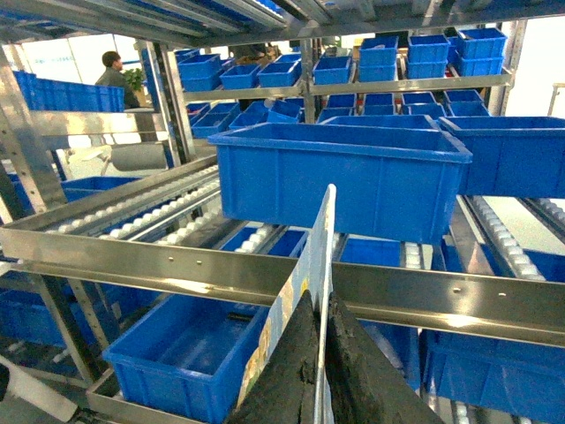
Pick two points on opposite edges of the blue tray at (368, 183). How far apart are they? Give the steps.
Physical span ≈ 43.9 cm
Opposite edges: (220, 175), (458, 188)
Span in pixels = √((458 - 220)² + (188 - 175)²) = 238 px
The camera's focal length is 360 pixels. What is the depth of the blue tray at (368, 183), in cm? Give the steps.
Distance = focal length · physical span / span in pixels = 360 · 43.9 / 238 = 66.4 cm
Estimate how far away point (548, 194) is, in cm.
81.8
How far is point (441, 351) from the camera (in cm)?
86.4
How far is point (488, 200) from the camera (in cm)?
85.7
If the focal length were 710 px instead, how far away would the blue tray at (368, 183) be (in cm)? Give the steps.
Distance = focal length · physical span / span in pixels = 710 · 43.9 / 238 = 131.0 cm
